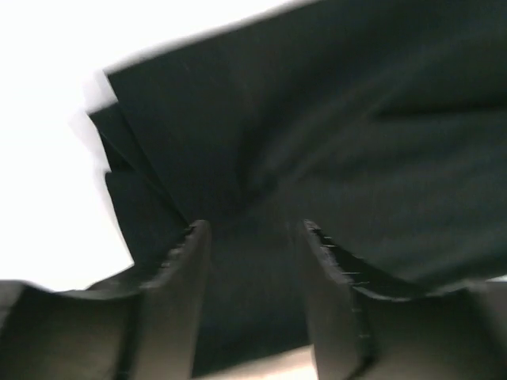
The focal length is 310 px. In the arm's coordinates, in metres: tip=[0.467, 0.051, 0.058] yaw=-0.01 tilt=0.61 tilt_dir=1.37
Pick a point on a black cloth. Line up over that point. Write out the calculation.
Black cloth: at (333, 119)
Where the gripper would land: (243, 201)
Error right in the image: about 0.052 m
Error up in the image: about 0.049 m
Image right, in the arm's axes = (cos(yaw), sin(yaw)) = (cos(-0.01), sin(-0.01)) = (1.000, -0.010)
Image up, in the arm's axes = (-sin(yaw), cos(yaw)) = (0.010, 1.000)
Move = error right * image right + error up * image up = 0.052 * (1.000, -0.010) + 0.049 * (0.010, 1.000) = (0.052, 0.048) m
Goal = tip + move = (0.467, 0.051) + (0.052, 0.048) = (0.519, 0.099) m
Distance to move = sqrt(0.052^2 + 0.048^2) = 0.071 m
Already lined up (within 0.02 m)? 0.071 >= 0.02, so no
